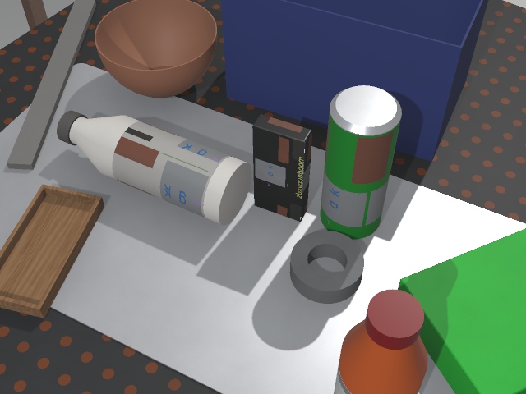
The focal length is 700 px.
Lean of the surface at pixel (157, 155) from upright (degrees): 65 degrees
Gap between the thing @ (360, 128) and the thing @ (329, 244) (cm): 0.6 centimetres
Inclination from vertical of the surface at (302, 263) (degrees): 90 degrees
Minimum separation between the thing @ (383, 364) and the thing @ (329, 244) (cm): 7.9 centimetres
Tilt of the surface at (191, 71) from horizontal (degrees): 81 degrees
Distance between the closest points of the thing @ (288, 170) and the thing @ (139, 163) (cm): 0.8 centimetres
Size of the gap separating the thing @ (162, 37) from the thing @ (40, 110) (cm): 5.6 centimetres
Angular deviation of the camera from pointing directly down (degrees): 40 degrees
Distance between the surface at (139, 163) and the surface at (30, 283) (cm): 13.2 centimetres
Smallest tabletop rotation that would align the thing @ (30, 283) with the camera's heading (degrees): 16 degrees
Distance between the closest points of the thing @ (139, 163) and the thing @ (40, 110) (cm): 2.9 centimetres
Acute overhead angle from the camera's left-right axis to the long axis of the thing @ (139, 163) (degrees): 28 degrees
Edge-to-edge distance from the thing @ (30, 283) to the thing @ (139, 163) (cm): 2.0 centimetres
